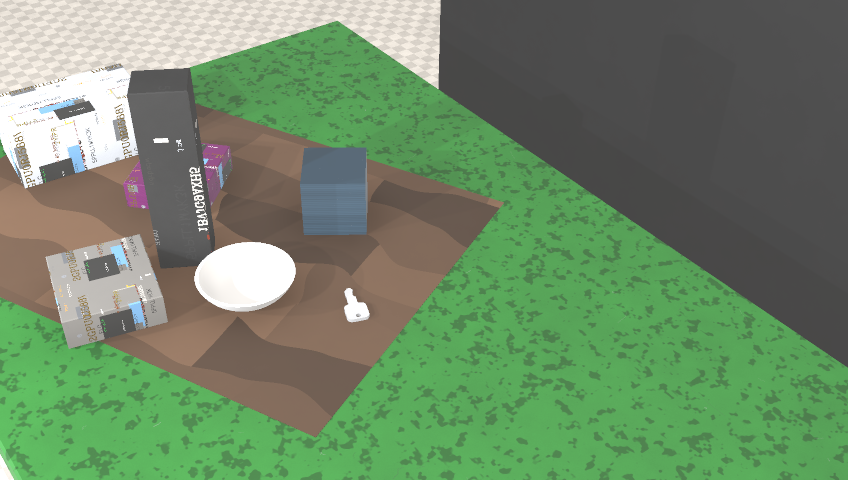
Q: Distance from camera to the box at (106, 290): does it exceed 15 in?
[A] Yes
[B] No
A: A
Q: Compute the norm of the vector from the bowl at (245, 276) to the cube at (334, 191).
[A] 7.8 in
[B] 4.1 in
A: B
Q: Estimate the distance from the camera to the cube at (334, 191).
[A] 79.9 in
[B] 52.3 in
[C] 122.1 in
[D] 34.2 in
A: D
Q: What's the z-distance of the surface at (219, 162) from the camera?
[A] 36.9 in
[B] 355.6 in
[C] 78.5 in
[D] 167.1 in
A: A
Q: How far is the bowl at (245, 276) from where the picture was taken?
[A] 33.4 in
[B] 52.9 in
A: A
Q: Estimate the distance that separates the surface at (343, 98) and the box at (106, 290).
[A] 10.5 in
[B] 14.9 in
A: B
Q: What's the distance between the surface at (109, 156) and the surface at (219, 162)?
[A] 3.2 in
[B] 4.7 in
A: B
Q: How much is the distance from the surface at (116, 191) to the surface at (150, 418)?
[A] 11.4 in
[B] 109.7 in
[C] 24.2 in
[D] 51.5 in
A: A
